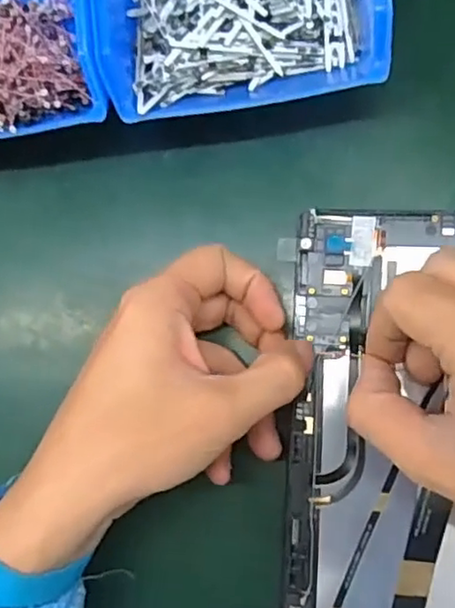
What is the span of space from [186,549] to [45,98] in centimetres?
22.8

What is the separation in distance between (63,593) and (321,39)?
275 mm

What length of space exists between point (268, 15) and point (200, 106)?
0.178ft

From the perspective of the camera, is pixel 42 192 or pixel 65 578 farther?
pixel 42 192

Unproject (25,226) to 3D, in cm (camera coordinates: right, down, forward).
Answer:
(-10.6, -4.0, 34.1)

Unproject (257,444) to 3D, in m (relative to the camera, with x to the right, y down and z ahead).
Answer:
(0.014, 0.062, 0.274)

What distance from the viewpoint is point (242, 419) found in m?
0.24

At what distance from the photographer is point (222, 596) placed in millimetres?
301

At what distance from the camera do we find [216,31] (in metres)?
0.31

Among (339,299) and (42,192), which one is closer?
(339,299)

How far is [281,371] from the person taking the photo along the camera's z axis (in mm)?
248

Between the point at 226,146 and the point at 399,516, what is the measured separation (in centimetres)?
19.4

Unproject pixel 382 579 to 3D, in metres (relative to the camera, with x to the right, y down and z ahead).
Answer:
(0.068, 0.121, 0.268)

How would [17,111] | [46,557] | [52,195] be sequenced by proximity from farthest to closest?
1. [52,195]
2. [17,111]
3. [46,557]

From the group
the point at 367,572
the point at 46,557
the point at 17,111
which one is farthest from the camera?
the point at 17,111

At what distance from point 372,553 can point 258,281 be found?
12.9 centimetres

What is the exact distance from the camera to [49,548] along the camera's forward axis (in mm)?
232

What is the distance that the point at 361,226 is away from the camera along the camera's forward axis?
283mm

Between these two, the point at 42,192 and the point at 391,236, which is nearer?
the point at 391,236

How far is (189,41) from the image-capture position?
0.31 meters

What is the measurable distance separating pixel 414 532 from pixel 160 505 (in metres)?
0.12

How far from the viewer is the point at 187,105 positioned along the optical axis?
0.30m

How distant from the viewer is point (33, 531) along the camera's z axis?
0.23 m
